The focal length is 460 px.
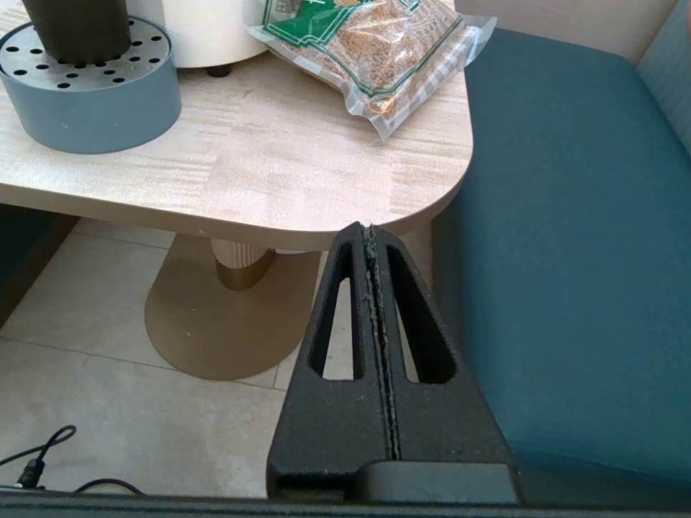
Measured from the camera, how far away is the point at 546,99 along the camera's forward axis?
1.106 metres

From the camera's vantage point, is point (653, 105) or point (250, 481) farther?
point (653, 105)

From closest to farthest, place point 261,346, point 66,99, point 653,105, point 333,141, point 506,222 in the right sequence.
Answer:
point 66,99 → point 333,141 → point 506,222 → point 261,346 → point 653,105

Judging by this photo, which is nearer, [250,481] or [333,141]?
[333,141]

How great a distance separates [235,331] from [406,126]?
0.738 metres

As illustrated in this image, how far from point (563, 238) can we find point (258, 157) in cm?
63.1

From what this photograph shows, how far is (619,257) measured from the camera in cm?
79.0

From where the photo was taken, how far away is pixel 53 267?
42.36 inches

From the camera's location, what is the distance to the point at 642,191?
3.002 ft

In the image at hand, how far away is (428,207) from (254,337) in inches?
29.55

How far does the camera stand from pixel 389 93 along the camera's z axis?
0.387 m

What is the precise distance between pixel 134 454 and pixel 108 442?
0.057m

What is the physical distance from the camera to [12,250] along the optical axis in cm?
92.1

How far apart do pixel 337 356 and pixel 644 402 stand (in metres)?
0.650

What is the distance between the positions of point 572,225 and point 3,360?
114.4 centimetres

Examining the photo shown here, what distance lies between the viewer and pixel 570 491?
636 mm

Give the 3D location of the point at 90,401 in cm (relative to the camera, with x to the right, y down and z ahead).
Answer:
(-50.6, 28.3, 89.0)

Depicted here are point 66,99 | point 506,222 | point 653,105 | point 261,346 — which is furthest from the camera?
point 653,105

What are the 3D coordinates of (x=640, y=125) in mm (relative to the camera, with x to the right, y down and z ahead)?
(666, -302, 1072)

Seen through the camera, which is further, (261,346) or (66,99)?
(261,346)

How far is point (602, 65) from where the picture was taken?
1268 mm

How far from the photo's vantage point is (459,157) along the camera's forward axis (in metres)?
0.394

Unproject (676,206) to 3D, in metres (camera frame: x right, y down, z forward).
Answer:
(0.624, -0.098, 0.896)
